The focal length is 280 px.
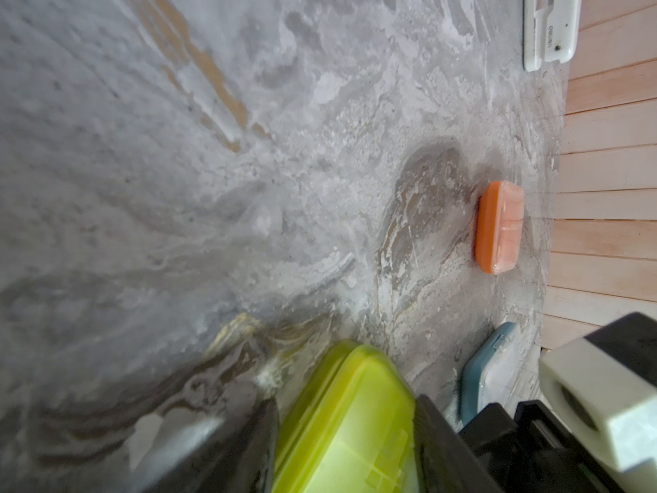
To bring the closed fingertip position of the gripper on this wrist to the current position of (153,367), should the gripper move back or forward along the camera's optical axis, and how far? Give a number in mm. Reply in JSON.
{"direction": "back", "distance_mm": 19}

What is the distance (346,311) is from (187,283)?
0.221 feet

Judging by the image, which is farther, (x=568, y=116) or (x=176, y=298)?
(x=568, y=116)

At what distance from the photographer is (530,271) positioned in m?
0.381

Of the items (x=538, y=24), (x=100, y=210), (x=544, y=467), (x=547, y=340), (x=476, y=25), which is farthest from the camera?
(x=547, y=340)

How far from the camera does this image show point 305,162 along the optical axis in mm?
100

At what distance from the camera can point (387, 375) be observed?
0.110m

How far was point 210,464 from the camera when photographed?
87mm

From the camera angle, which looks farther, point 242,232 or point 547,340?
point 547,340

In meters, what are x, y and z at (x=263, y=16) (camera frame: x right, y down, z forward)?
(-0.019, -0.064, 0.085)

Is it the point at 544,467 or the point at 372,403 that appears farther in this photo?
the point at 544,467

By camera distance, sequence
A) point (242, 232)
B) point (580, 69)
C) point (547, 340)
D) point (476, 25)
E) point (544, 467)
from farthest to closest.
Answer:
point (547, 340) > point (580, 69) > point (476, 25) > point (544, 467) > point (242, 232)

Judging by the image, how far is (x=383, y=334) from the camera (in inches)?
5.67

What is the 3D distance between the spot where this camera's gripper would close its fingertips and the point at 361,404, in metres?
0.010

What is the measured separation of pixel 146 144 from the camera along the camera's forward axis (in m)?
0.069

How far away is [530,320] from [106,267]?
0.534 m

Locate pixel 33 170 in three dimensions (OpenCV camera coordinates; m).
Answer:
(-0.057, -0.014, 0.058)

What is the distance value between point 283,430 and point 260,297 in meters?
0.048

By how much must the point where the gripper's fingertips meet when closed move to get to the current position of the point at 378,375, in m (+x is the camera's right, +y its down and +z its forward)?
(0.014, -0.005, 0.013)

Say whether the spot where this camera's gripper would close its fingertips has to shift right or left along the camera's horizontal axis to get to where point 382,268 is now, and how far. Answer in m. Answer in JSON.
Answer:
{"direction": "right", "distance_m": 0.022}

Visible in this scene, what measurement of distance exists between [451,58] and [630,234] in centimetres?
57.6

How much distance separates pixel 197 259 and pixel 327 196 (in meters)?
0.051

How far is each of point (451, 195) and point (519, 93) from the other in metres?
0.169

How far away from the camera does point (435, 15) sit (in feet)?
0.487

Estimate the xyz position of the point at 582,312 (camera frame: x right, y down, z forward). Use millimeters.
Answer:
(536, 130, 543)

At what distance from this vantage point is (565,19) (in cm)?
22.6

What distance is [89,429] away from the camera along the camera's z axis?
0.067m
